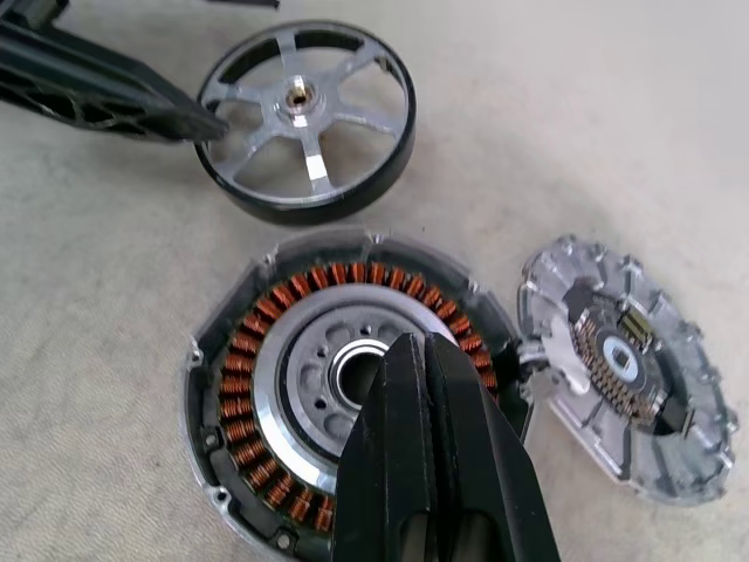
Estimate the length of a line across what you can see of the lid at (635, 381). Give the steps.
Real size ≈ 9.9 cm
Edges: (524, 270), (727, 473)
Apparent size = √((727 − 524)² + (473 − 270)²) = 287 px
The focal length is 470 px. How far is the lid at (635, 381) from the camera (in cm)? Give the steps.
Depth = focal length × real size / apparent size = 470 × 9.9 / 287 = 16.2 cm
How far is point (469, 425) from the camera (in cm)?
6.8
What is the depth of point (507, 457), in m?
0.066
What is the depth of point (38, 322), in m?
0.160
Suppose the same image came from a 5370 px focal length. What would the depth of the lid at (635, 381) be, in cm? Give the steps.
Depth = focal length × real size / apparent size = 5370 × 9.9 / 287 = 185.2 cm
